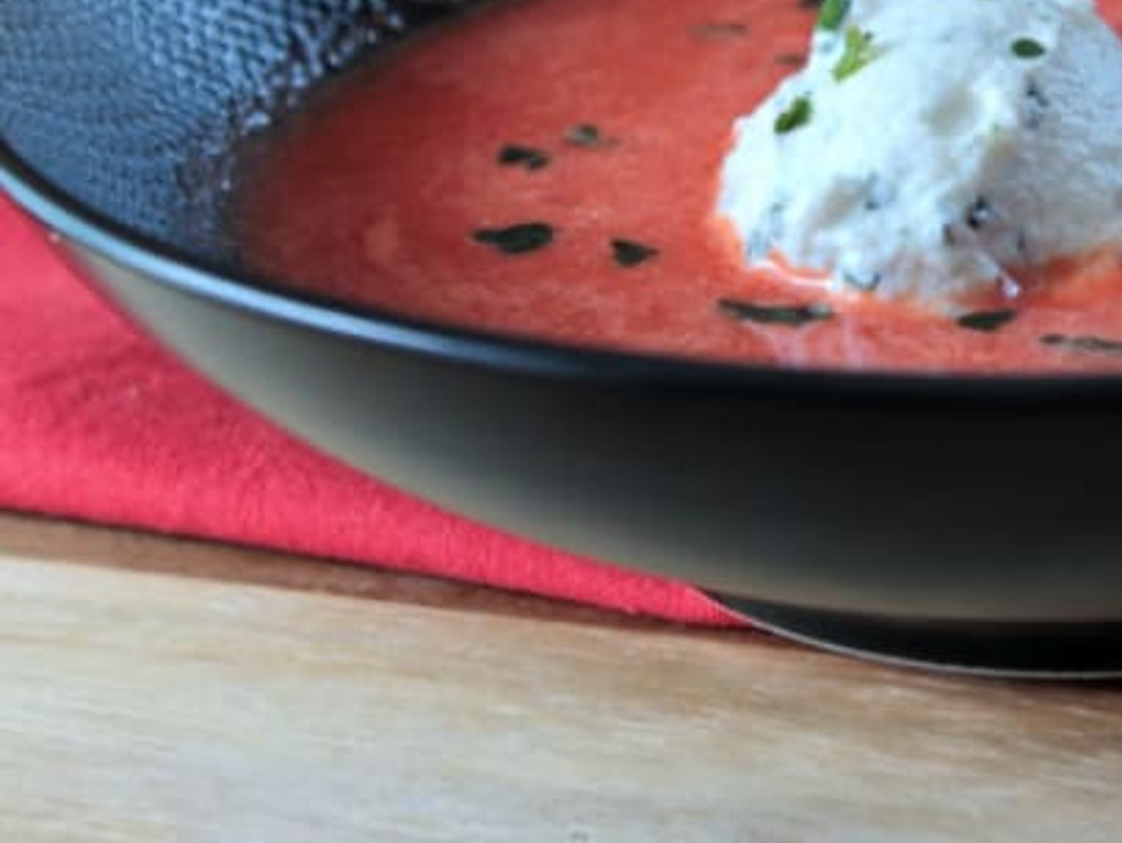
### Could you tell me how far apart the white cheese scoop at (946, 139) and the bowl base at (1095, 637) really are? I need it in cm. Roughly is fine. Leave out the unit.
7

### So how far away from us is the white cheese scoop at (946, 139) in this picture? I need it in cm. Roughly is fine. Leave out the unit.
41

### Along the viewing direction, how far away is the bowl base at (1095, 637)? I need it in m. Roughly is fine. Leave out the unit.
0.37

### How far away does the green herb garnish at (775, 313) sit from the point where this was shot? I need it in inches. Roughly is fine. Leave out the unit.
16

